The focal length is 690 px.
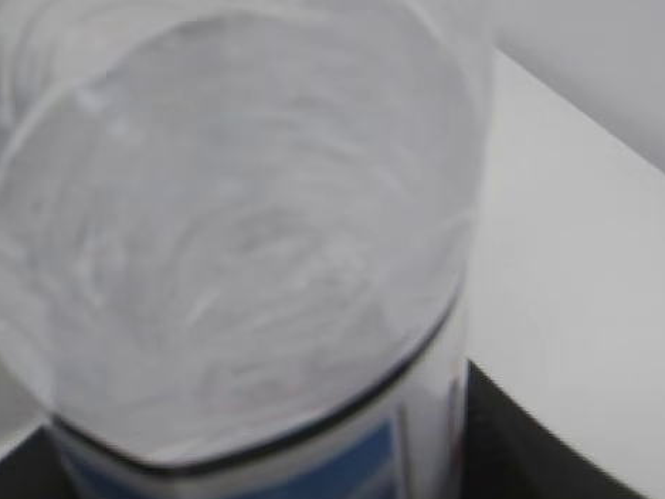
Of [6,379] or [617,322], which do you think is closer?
[6,379]

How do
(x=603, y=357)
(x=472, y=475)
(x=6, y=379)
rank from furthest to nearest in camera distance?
(x=603, y=357) → (x=6, y=379) → (x=472, y=475)

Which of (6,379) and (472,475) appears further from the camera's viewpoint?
(6,379)

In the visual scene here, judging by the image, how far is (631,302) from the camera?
321 millimetres

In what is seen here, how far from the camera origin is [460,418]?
9.5cm

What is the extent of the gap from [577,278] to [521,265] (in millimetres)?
27

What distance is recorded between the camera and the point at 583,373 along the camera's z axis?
0.286 meters

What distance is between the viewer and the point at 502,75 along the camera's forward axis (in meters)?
0.424

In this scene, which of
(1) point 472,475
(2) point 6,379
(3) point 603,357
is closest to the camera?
(1) point 472,475

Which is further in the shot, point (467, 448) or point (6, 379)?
point (6, 379)

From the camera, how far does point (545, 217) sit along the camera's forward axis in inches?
13.61

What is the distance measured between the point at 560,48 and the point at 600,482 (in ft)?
1.247

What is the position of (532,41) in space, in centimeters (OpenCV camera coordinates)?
(11.9, -12.5, 42.7)

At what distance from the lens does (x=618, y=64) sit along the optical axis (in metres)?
0.395

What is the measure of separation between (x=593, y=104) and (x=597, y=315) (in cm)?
15.8

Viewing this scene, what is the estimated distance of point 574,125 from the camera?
40.8 cm

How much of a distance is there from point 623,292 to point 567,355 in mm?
54

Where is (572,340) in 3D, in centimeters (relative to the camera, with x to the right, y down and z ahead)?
(9.9, 3.8, 29.6)

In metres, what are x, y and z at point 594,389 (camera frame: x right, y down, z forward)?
(0.103, 0.055, 0.283)

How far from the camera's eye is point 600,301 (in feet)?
1.039

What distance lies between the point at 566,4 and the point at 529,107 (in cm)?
5.9

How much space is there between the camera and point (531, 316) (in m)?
0.299
